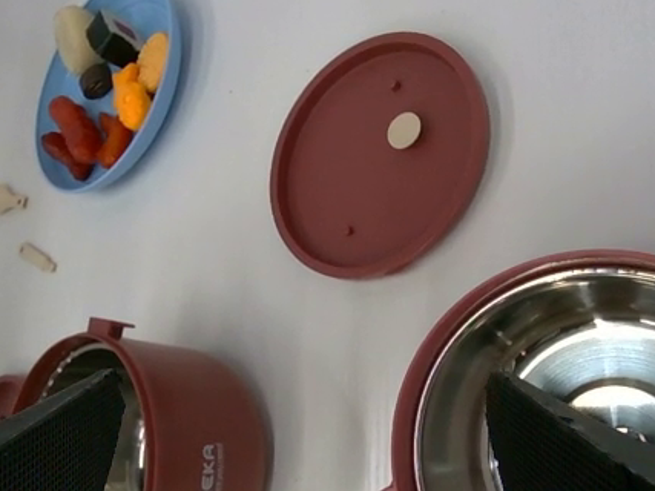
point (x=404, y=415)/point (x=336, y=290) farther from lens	point (x=336, y=290)
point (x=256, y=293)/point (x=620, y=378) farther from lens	point (x=256, y=293)
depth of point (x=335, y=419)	13.1 inches
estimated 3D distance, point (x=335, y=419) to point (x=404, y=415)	4.0 inches
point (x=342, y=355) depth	13.4 inches
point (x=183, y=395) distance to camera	12.2 inches
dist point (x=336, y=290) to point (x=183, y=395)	4.2 inches
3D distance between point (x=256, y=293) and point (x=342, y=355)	3.2 inches
